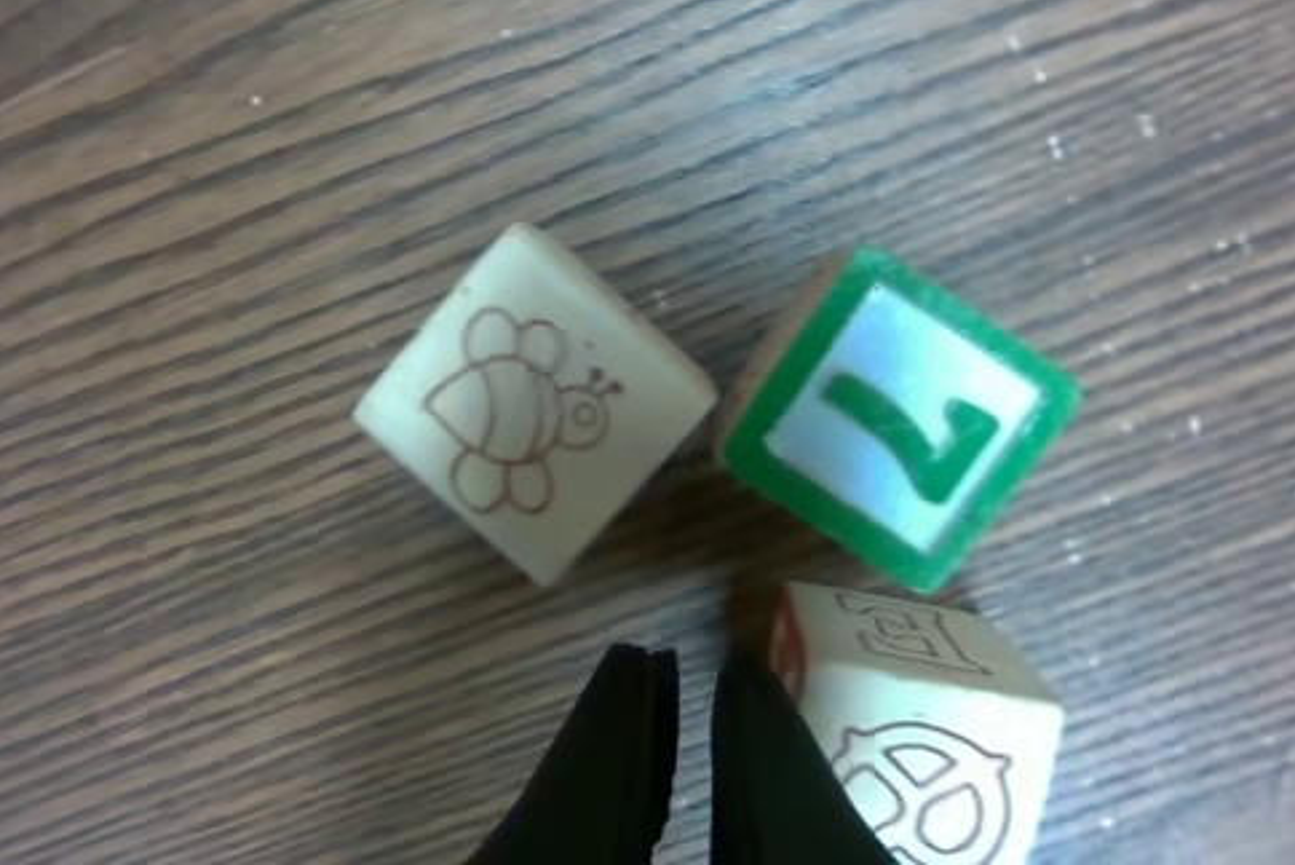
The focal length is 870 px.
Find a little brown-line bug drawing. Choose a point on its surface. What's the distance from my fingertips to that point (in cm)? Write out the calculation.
Where the fingertips would meet: pixel (655, 692), depth ≈ 9.5 cm
Little brown-line bug drawing: pixel (533, 403), depth ≈ 9.7 cm
Forward = object depth − fingertip depth = 9.7 − 9.5 = 0.2 cm
Right of the fingertips ≈ -1.4 cm
Down from the fingertips ≈ -3.2 cm
Distance = √(forward² + right² + down²) = √(0.2² + (-1.4)² + (-3.2)²) = 3.5 cm
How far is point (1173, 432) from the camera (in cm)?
12.4
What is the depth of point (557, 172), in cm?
12.4
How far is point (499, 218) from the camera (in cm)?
12.5
